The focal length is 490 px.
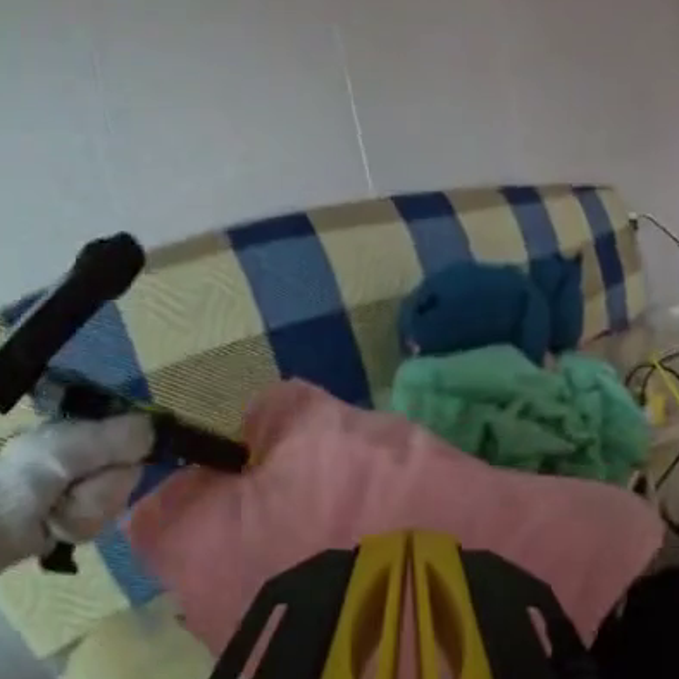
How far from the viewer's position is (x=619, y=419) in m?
0.713

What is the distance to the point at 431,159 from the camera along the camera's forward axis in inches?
40.73

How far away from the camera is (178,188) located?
0.819 m

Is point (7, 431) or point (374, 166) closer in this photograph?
point (7, 431)

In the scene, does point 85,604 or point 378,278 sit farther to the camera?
point 378,278

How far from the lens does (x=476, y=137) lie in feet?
3.573

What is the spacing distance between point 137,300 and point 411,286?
1.603 ft

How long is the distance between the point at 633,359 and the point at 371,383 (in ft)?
2.135

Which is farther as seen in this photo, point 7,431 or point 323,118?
point 323,118

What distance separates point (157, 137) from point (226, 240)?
222 mm

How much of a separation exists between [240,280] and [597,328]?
91.8cm

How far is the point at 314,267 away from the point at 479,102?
599 millimetres

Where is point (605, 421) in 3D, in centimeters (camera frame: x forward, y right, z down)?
(72.6, 43.5, 11.0)

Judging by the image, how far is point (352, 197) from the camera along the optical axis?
953 mm

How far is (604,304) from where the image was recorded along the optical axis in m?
1.237

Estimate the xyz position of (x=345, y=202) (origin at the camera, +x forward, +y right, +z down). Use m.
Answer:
(0.931, 0.006, -0.256)

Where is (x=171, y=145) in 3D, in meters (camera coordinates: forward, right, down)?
(0.816, -0.280, -0.340)

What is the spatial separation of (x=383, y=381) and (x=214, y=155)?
19.80 inches

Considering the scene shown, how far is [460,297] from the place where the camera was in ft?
2.748

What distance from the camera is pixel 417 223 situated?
3.214ft

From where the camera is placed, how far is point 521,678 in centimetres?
6.0
